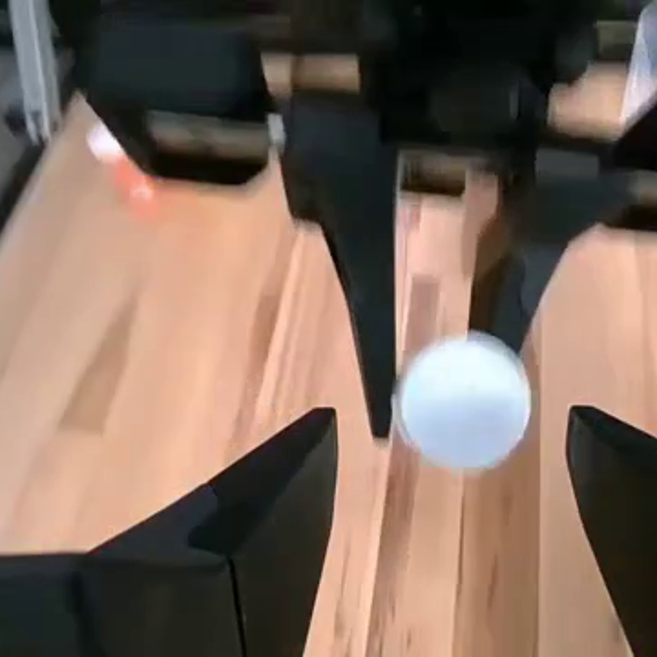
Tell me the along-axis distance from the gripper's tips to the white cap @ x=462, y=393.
1.4 cm

